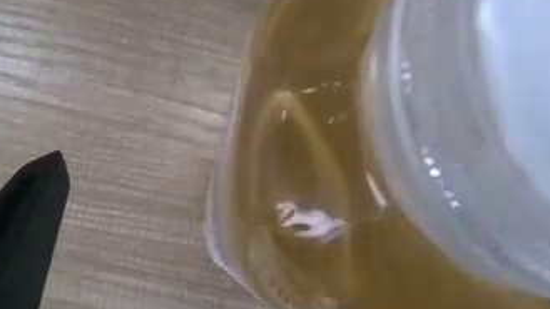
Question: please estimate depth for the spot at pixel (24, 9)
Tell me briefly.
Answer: 21.4 centimeters from the camera.

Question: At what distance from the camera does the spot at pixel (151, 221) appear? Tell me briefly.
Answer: That's 20.7 centimeters.

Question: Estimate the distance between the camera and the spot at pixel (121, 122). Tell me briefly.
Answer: Its depth is about 21.2 centimeters.

